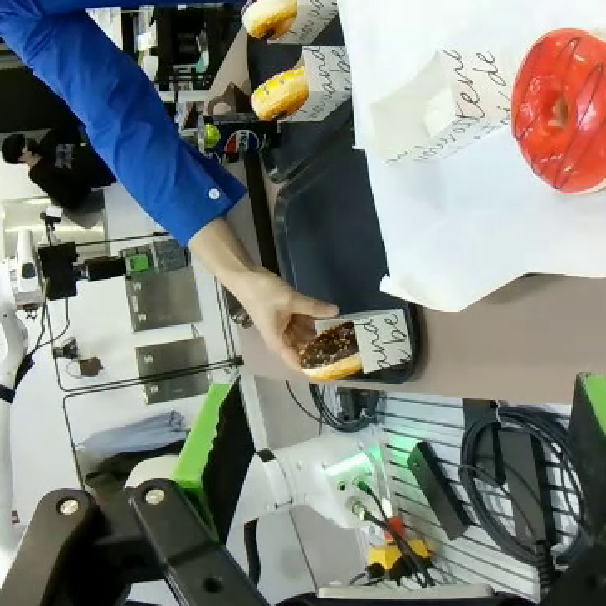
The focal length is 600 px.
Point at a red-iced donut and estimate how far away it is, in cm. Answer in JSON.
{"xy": [576, 112], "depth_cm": 31.7}
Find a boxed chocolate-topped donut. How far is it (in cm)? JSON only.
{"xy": [332, 346], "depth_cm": 61.3}
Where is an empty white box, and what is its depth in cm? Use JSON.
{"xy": [432, 102], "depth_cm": 41.5}
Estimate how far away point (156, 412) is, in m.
3.945
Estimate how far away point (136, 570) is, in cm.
8.9
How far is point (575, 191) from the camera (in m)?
0.335
